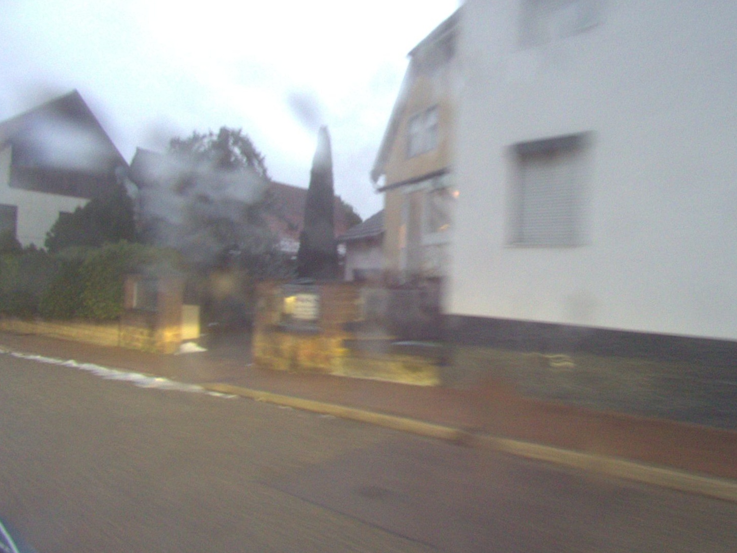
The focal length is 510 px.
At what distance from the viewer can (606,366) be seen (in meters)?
5.54

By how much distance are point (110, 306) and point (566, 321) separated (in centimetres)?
1145

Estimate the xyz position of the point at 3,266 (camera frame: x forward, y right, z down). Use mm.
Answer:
(18185, -12257, -339)

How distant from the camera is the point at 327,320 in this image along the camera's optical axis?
866 cm

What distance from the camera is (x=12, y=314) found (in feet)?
57.8

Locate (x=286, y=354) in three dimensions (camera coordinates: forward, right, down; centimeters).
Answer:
(920, -143, 136)

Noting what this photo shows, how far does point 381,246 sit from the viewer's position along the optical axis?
57.9 ft

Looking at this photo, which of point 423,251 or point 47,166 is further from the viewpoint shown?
point 47,166

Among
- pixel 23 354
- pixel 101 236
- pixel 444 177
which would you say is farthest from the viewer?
pixel 101 236

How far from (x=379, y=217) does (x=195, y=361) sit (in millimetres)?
10612

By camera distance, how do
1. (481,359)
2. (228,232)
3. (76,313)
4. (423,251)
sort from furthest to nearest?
1. (228,232)
2. (76,313)
3. (423,251)
4. (481,359)

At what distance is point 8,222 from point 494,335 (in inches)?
957

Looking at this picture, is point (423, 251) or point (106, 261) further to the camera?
point (106, 261)

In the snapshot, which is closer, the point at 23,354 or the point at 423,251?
the point at 423,251

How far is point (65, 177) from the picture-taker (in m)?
28.9

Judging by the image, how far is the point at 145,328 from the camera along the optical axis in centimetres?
1254

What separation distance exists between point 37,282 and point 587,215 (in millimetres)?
16242

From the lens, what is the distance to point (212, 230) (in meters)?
18.7

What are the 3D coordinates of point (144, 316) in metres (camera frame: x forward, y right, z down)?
(12.46, -5.25, 0.92)

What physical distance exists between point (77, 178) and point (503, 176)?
27303 mm

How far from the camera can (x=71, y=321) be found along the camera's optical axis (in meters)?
15.2

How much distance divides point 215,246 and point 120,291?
585 cm

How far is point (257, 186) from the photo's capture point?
19072 millimetres
